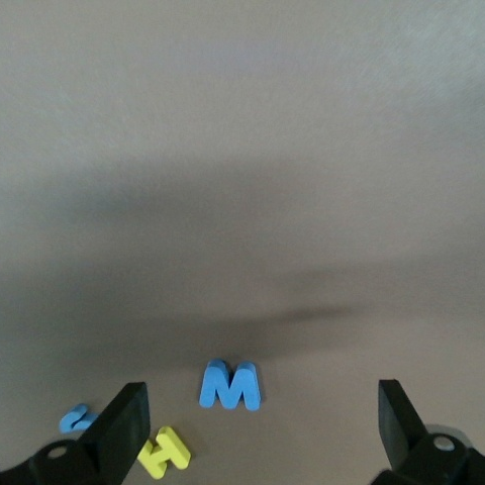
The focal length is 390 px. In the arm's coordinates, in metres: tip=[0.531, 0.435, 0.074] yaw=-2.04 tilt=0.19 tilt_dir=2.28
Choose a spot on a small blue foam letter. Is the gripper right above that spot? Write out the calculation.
Small blue foam letter: at (244, 384)
Spot straight below the gripper: (280, 304)
Gap right in the image ≈ -0.024 m
Gap up in the image ≈ -0.055 m
Image right, in the arm's axes = (cos(yaw), sin(yaw)) = (cos(-2.04), sin(-2.04)) = (-0.452, -0.892)
Image up, in the arm's axes = (-sin(yaw), cos(yaw)) = (0.892, -0.452)
Move = gap right * image right + gap up * image up = -0.024 * (-0.452, -0.892) + (-0.055) * (0.892, -0.452) = (-0.038, 0.046) m
Goal = tip + move = (0.531, 0.435) + (-0.038, 0.046) = (0.493, 0.481) m
Length of the move = sqrt((-0.038)^2 + 0.046^2) = 0.060 m
Lined up (within 0.02 m)? 0.060 >= 0.02, so no
